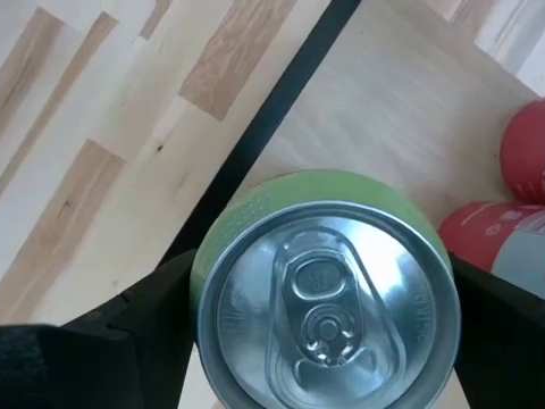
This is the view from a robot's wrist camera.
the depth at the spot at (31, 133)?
326mm
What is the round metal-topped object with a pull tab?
A drink can
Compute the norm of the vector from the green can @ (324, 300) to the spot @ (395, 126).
145mm
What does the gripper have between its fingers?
It has a drink can between its fingers.
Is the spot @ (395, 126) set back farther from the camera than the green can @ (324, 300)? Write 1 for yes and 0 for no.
1
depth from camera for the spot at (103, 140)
333mm
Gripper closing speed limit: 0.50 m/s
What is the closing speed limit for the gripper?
0.50 m/s
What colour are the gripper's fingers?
The gripper's fingers are black.
